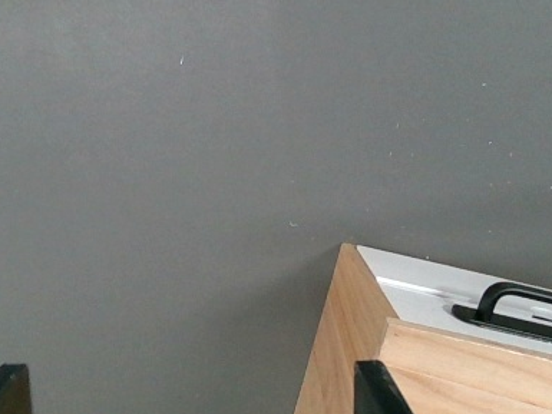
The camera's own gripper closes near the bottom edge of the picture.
Need the left-right offset of the black handle wrt the fingertips. right 8.8 inches
how much further forward from the jaw tips to the black handle 10.5 inches
